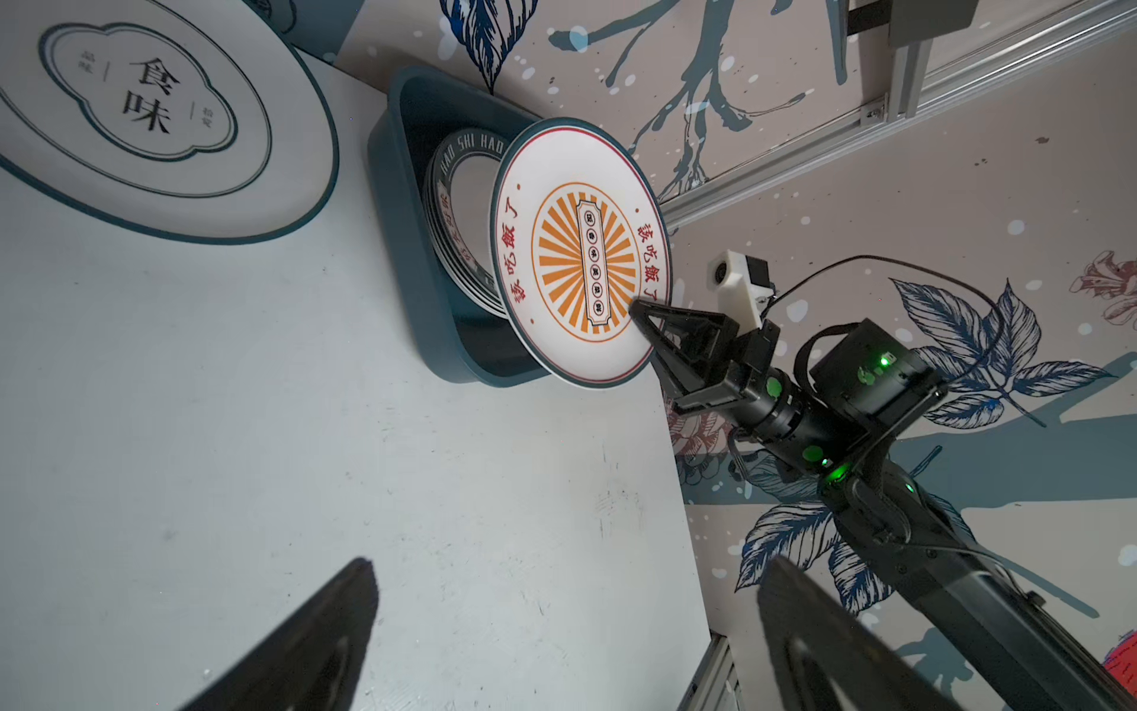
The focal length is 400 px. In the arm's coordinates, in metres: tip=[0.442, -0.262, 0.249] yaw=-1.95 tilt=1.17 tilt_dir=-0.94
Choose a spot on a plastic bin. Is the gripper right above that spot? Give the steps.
Plastic bin: pixel (452, 334)
Spot straight below the gripper: (235, 558)
Offset right in the image ~ 0.069 m
Offset up in the image ~ 0.133 m
Image right, in the arm's axes = (cos(yaw), sin(yaw)) = (cos(-1.95), sin(-1.95)) = (-0.370, -0.929)
Image up, in the arm's axes = (-sin(yaw), cos(yaw)) = (0.929, -0.370)
Move = offset right * image right + offset up * image up = 0.069 * (-0.370, -0.929) + 0.133 * (0.929, -0.370) = (0.098, -0.113) m
New position = tip + move = (0.442, -0.262) + (0.098, -0.113) = (0.540, -0.375) m
Distance to move = sqrt(0.098**2 + (-0.113)**2) = 0.150 m
Lined up (within 0.02 m)? 0.150 >= 0.02, so no
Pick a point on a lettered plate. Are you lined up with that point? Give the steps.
Lettered plate: pixel (582, 253)
Spot straight below the gripper: (235, 558)
Offset right in the image ~ 0.117 m
Offset up in the image ~ 0.190 m
Image right, in the arm's axes = (cos(yaw), sin(yaw)) = (cos(-1.95), sin(-1.95)) = (-0.370, -0.929)
Image up, in the arm's axes = (-sin(yaw), cos(yaw)) = (0.929, -0.370)
Move = offset right * image right + offset up * image up = 0.117 * (-0.370, -0.929) + 0.190 * (0.929, -0.370) = (0.133, -0.179) m
New position = tip + move = (0.442, -0.262) + (0.133, -0.179) = (0.575, -0.441) m
Distance to move = sqrt(0.133**2 + (-0.179)**2) = 0.223 m
Lined up (within 0.02 m)? 0.223 >= 0.02, so no
